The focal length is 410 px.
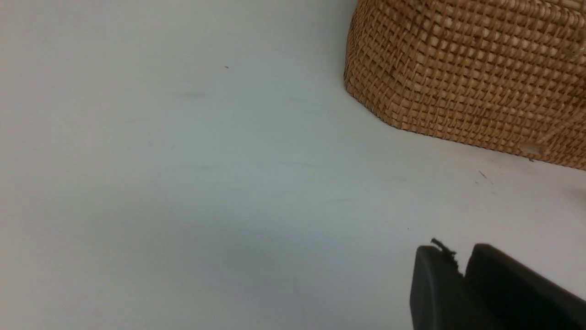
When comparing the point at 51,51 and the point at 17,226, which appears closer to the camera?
the point at 17,226

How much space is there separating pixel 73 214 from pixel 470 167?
279 millimetres

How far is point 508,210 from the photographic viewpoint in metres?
0.302

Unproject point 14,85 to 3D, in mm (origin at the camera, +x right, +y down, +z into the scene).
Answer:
(-192, -58, 284)

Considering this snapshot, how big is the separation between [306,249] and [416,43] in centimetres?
16.5

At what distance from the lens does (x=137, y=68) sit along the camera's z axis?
1.059 feet

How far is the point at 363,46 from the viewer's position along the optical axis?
0.336m

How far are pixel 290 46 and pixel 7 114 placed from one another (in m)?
0.235

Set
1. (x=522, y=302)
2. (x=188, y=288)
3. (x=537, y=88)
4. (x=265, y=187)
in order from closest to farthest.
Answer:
1. (x=522, y=302)
2. (x=188, y=288)
3. (x=265, y=187)
4. (x=537, y=88)

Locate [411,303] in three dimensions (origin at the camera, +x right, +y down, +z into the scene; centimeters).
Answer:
(3.3, 3.8, 11.9)

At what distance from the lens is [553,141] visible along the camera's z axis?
1.100ft

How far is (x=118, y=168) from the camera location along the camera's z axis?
25.3 cm

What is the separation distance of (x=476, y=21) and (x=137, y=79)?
244 millimetres

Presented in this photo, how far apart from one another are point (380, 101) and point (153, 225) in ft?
0.655

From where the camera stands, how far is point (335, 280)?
0.231 m

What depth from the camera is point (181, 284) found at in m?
0.211

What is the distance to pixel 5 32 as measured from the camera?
32.0 centimetres

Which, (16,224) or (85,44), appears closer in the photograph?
(16,224)

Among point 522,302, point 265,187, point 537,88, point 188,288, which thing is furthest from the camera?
point 537,88

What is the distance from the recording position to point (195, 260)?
222 millimetres

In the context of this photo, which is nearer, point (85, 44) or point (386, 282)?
point (386, 282)

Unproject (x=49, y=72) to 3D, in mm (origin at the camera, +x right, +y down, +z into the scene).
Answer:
(-177, -70, 299)

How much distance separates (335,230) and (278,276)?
0.162 ft
